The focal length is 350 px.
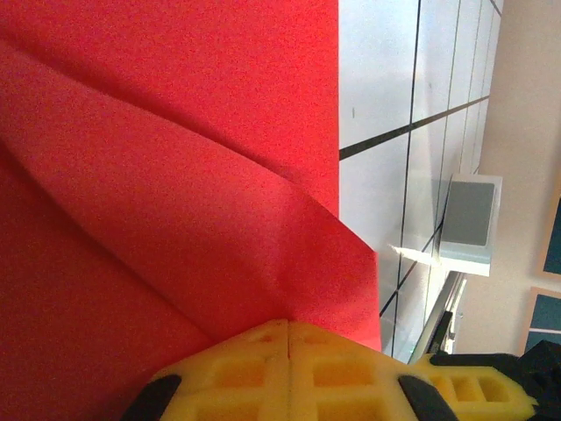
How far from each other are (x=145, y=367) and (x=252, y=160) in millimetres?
50

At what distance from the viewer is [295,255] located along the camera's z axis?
93 mm

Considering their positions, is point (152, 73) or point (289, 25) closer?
point (152, 73)

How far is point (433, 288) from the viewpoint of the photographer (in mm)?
340

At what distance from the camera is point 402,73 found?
163mm

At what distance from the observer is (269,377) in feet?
0.211

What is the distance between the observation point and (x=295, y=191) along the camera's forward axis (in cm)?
8.8

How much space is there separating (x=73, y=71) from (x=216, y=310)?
2.11 inches

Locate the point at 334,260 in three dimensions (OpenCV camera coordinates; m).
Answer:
(0.017, 0.014, 0.104)

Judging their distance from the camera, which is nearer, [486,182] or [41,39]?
[41,39]

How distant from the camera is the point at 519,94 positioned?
50.9 cm

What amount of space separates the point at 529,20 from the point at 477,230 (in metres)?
0.378

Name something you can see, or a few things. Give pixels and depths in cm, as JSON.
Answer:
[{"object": "paper", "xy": [176, 175], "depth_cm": 6.5}]

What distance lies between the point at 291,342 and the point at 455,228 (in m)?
0.277

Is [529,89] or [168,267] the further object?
[529,89]

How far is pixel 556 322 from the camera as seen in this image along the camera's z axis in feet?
1.922

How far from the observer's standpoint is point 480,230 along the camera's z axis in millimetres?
295

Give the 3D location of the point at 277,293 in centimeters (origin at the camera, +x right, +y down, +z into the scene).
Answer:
(0.0, 2.1, 9.0)
